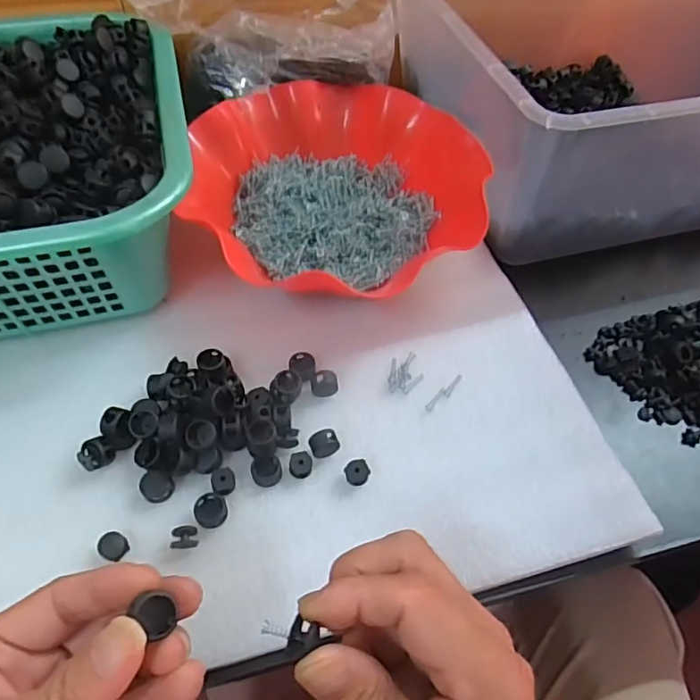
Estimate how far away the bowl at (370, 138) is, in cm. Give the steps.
Edges: (172, 211), (489, 211)
True size ≈ 24.4 cm
Size in the image = 489 - 172 = 317 px
Focal length ≈ 550 px
Depth = focal length · true size / size in the image = 550 · 24.4 / 317 = 42.3 cm
